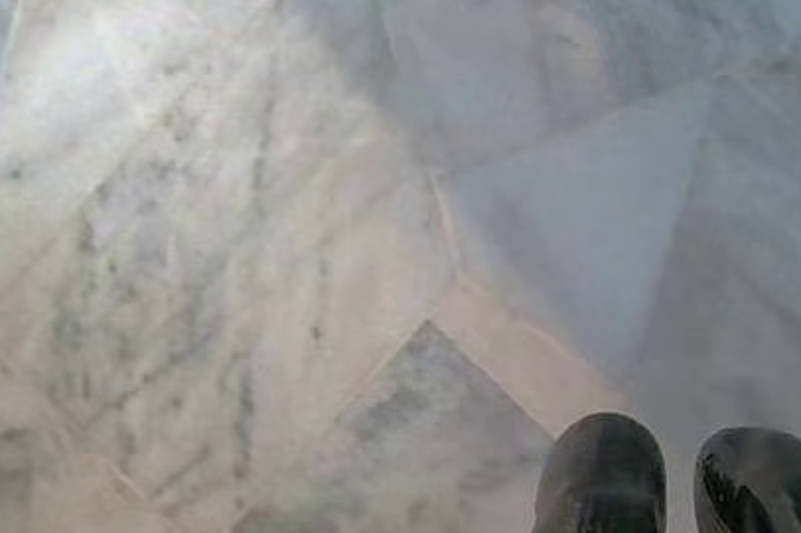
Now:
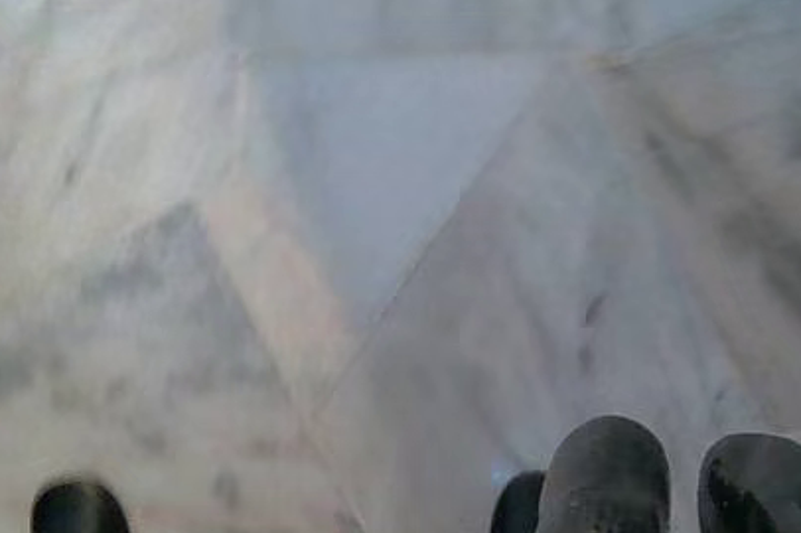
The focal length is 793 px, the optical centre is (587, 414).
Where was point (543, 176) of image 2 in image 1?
[744, 184]
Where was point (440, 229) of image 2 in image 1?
[666, 265]
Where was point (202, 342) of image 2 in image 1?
[480, 442]
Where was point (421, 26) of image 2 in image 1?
[585, 93]
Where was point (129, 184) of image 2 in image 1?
[370, 323]
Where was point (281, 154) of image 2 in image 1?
[497, 249]
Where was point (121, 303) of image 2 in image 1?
[396, 431]
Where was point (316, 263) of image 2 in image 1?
[562, 335]
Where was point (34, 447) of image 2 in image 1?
out of view
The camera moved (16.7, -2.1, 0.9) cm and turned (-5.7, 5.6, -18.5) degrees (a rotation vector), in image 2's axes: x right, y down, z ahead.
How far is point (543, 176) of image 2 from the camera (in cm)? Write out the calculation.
Same point in image 1: (744, 184)
Lens distortion: small
With the camera's turn undone = (744, 184) rotated by (5.7, -5.6, 18.5) degrees = (748, 153)
Disparity in x = 748 - 543 = 205 px
Pixels from centre = 748 - 587 = 161 px
Depth = (focal length * move right - pixels from centre * move ahead) / disparity = (793 * 16.7 - 161 * 0.9) / 205 = (13243.1 - 144.9) / 205 = 13098.2 / 205 = 63.9 cm
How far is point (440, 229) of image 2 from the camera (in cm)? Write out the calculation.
Same point in image 1: (666, 265)
Lens distortion: small
With the camera's turn undone = (666, 265) rotated by (5.7, -5.6, 18.5) degrees = (647, 205)
Disparity in x = 647 - 440 = 207 px
Pixels from centre = 647 - 587 = 60 px
Depth = (focal length * move right - pixels from centre * move ahead) / disparity = (793 * 16.7 - 60 * 0.9) / 207 = (13243.1 - 54) / 207 = 13189.1 / 207 = 63.7 cm
